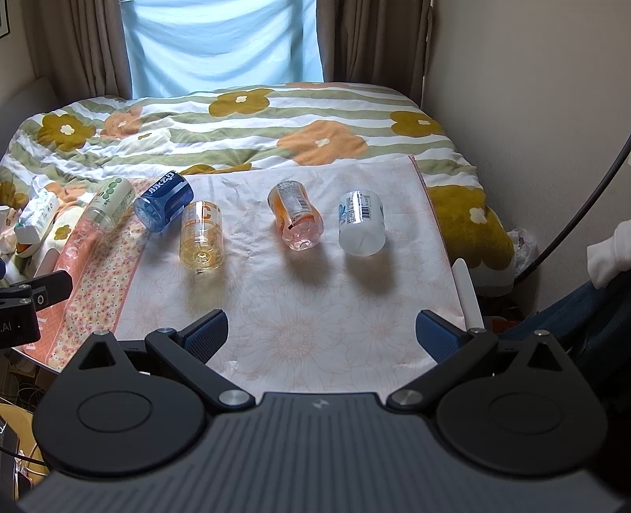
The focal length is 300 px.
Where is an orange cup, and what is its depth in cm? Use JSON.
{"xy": [296, 215], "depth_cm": 36.0}
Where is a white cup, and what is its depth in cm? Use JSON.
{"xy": [362, 229], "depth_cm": 35.6}
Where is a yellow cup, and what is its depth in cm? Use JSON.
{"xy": [202, 240], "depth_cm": 33.8}
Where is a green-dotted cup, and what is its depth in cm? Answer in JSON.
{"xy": [110, 203], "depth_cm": 38.7}
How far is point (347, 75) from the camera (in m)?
1.378
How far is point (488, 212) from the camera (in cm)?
61.4
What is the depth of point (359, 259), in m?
0.386
